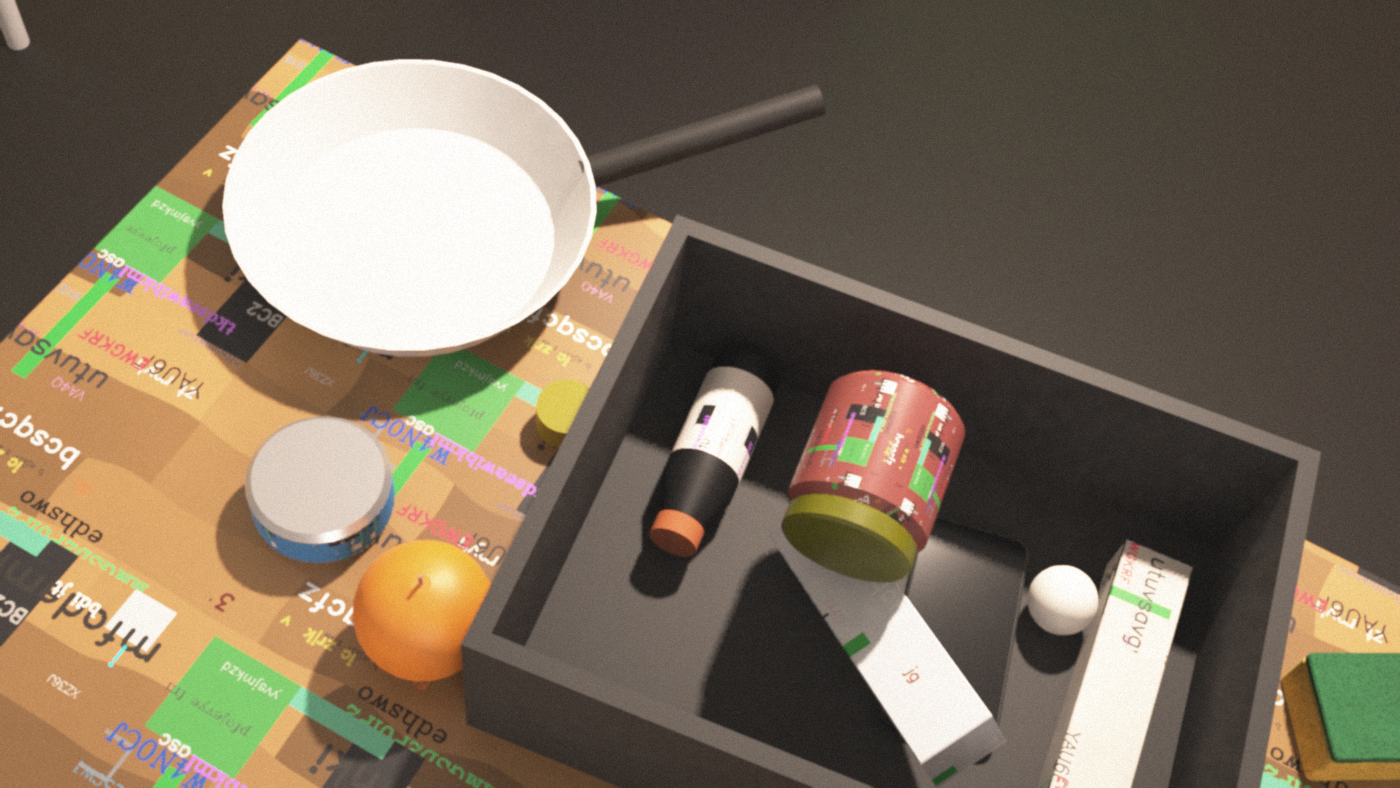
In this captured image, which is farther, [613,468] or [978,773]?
[613,468]

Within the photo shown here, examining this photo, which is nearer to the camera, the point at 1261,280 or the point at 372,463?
the point at 372,463

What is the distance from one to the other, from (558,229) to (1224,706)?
52.0 cm

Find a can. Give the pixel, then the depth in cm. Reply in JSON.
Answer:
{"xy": [320, 489], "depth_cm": 90.2}

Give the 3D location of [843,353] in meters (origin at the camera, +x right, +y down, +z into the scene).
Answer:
(0.089, -0.025, 0.960)

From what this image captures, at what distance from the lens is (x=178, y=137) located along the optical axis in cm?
200.9

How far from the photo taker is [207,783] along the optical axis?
0.84 metres

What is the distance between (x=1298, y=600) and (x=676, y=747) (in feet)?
1.44

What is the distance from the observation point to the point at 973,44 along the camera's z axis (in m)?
2.25

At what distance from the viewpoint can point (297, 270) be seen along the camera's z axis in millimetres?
1017

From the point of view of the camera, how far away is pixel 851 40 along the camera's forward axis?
7.307ft

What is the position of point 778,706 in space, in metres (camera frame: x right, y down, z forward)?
(0.046, 0.182, 0.896)

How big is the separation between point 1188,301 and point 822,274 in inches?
49.88

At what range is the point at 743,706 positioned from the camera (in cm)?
89.4

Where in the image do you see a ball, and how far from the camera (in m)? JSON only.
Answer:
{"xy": [1062, 600], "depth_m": 0.908}

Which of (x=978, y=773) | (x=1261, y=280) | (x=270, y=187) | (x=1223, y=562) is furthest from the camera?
(x=1261, y=280)

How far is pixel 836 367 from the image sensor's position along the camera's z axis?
0.97m

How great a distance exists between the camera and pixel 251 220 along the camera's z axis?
100.8cm

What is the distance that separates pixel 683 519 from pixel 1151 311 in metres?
1.28
